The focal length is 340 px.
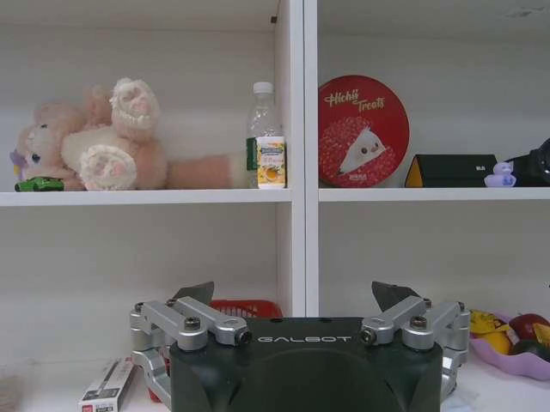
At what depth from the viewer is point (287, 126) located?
0.509 meters

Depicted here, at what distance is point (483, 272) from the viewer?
2.523ft

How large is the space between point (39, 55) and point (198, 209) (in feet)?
1.392

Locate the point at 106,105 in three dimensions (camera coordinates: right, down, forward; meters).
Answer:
(-0.297, -0.185, 0.585)

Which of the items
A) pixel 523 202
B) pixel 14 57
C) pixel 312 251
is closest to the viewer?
pixel 312 251

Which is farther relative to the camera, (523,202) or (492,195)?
(523,202)

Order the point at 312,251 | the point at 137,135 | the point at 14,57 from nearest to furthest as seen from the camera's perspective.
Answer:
the point at 312,251
the point at 137,135
the point at 14,57

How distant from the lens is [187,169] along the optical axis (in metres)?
0.633

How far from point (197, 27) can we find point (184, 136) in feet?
0.705

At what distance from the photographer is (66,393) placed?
57.6 cm

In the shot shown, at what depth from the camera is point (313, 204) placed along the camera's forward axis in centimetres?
47.7

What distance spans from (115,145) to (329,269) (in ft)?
1.574

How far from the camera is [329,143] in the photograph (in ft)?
2.094

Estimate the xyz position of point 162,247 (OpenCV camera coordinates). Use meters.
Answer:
(-0.233, 0.076, 0.692)

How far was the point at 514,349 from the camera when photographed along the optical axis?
2.059 feet

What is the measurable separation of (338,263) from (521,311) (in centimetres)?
45.7

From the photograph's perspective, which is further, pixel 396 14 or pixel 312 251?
pixel 396 14

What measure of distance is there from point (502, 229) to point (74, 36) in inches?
39.08

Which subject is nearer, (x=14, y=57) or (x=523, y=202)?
(x=14, y=57)

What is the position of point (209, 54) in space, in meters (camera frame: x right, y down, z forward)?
(-0.135, -0.315, 0.677)

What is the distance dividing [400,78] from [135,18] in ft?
1.782

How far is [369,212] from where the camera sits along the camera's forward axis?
734mm

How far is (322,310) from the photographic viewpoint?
73.8 centimetres
